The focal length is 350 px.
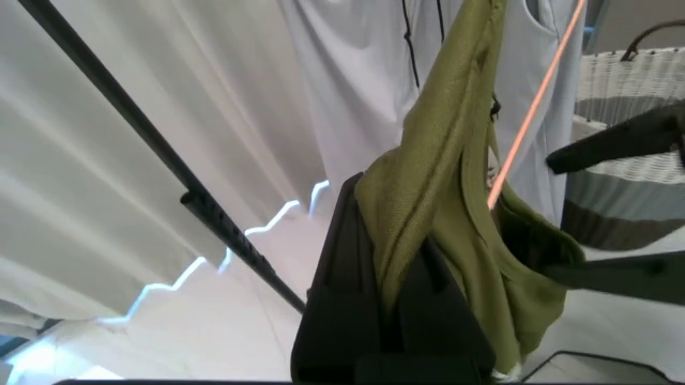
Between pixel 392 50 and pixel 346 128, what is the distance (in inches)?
9.14

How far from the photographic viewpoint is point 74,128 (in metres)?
0.919

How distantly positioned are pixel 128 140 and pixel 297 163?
1.832ft

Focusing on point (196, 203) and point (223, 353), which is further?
point (223, 353)

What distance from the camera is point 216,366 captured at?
111.7cm

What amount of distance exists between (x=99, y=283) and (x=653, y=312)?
5.601 feet

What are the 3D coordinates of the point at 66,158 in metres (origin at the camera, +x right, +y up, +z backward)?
(-0.763, 0.099, -0.956)

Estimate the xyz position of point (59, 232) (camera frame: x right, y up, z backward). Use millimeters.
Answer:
(-878, -120, -1070)

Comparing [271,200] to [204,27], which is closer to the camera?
[204,27]

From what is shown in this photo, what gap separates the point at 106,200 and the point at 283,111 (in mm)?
626

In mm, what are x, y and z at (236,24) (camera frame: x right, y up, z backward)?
(-291, 474, -959)

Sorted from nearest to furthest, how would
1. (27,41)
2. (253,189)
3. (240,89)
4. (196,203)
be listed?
(196,203), (27,41), (240,89), (253,189)

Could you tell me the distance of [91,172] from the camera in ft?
3.317

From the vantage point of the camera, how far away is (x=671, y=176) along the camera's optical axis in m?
0.738

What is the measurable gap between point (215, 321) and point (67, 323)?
67.7 cm

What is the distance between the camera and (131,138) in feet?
3.342

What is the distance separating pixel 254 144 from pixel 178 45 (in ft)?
1.280

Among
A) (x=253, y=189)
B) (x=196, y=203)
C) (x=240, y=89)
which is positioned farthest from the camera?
(x=253, y=189)

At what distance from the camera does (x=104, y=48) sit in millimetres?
861

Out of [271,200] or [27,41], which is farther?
[271,200]

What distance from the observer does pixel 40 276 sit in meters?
1.080

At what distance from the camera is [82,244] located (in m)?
1.131

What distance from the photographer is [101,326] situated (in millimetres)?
1337
